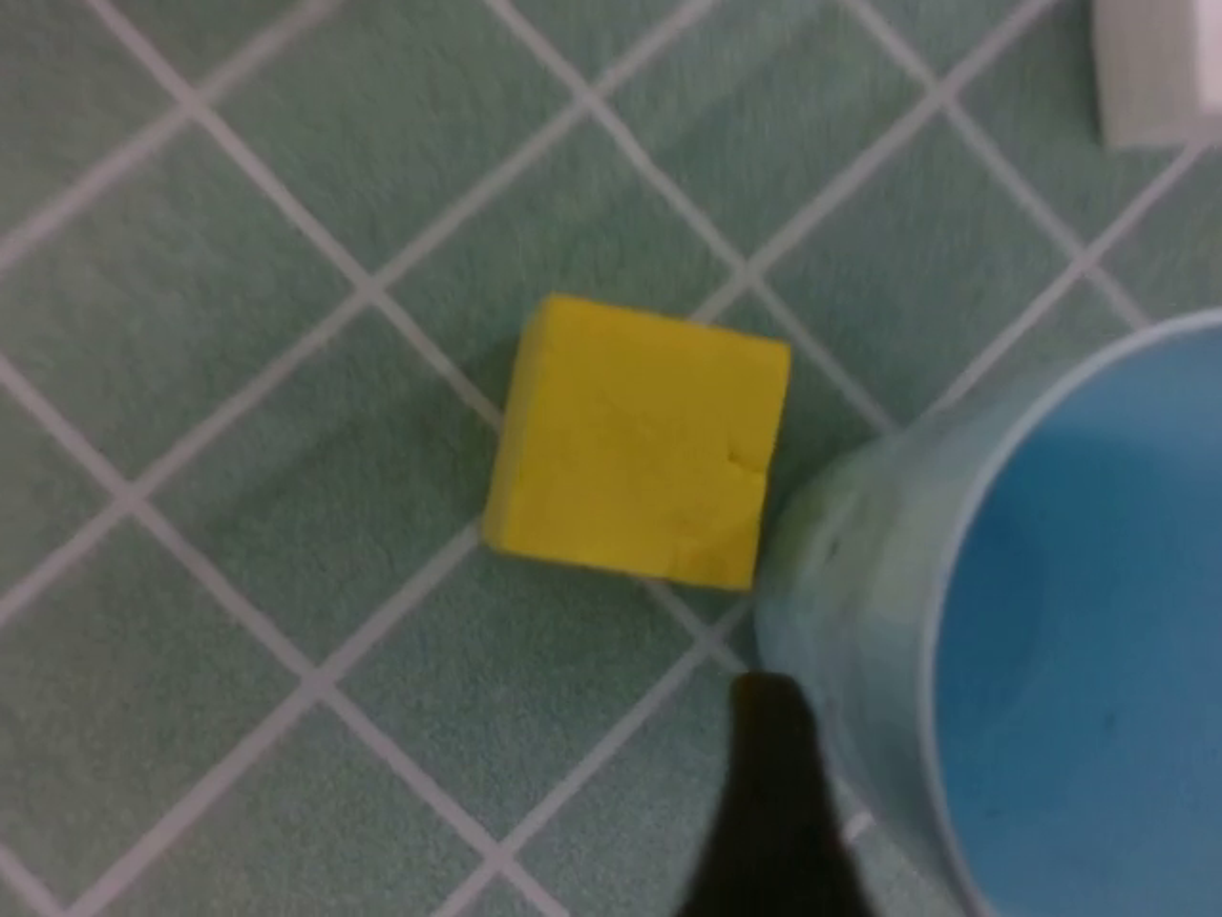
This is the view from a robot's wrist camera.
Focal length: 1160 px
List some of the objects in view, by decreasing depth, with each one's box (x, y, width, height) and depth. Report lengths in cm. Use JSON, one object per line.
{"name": "white block", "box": [1094, 0, 128, 147], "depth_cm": 20.8}
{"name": "yellow cube", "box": [483, 296, 307, 292], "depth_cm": 16.4}

